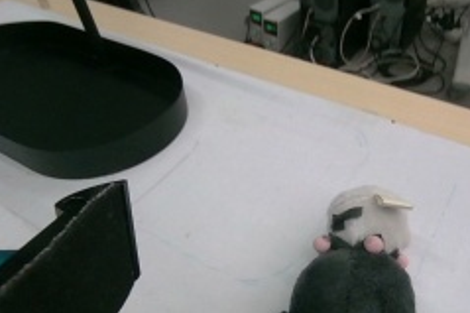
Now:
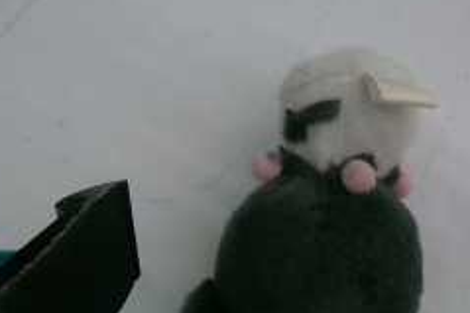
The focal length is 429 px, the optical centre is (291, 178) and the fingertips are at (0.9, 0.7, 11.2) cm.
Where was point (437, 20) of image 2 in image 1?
[422, 182]
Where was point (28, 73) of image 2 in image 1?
[169, 207]
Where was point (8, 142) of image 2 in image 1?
[154, 245]
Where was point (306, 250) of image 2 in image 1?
[346, 278]
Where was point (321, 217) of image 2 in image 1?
[354, 261]
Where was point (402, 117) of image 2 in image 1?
[397, 217]
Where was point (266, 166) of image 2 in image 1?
[322, 242]
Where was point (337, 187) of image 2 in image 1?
[362, 250]
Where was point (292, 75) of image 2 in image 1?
[335, 199]
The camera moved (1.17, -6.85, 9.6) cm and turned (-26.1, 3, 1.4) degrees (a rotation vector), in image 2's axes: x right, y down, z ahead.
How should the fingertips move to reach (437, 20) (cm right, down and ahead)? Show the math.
In image 1: (422, 182)
Lens distortion: small
Without the rotation = (422, 182) rotated by (26.1, -3, -1.4) degrees = (408, -29)
Parallax in y = -29 - 20 = -49 px
Pixels from centre = -29 - 178 = -207 px
Depth = (focal length * move down - pixels from centre * move ahead) / parallax = (429 * (-6.85) - (-207) * 9.6) / (-49) = (-2938.65 - (-1987.2)) / (-49) = -951.45 / (-49) = 19.4 cm
Right of the camera = (x - centre x) * depth / focal length = (437 - 291) * 19.4 / 429 = 6.6 cm
Down from the camera = (y - centre y) * depth / focal length = (20 - 178) * 19.4 / 429 = -7.1 cm
Offset = (right, down, depth) - fingertips = (6.6, -7.1, 19.4) - (0.9, 0.7, 11.2) = (5.7, -7.8, 8.2) cm
Would closing now pinch that exact spot? no
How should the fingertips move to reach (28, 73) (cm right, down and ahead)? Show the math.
In image 1: (169, 207)
Lens distortion: small
Without the rotation = (169, 207) rotated by (26.1, -3, -1.4) degrees = (132, 5)
Parallax in x = 132 - 28 = 104 px
Pixels from centre = 132 - 291 = -159 px
Depth = (focal length * move right - pixels from centre * move ahead) / parallax = (429 * 1.17 - (-159) * 9.6) / 104 = (501.93 - (-1526.4)) / 104 = 2028.33 / 104 = 19.5 cm
Right of the camera = (x - centre x) * depth / focal length = (28 - 291) * 19.5 / 429 = -12.0 cm
Down from the camera = (y - centre y) * depth / focal length = (73 - 178) * 19.5 / 429 = -4.8 cm
Offset = (right, down, depth) - fingertips = (-12.0, -4.8, 19.5) - (0.9, 0.7, 11.2) = (-12.9, -5.5, 8.3) cm
Would closing now pinch that exact spot? no
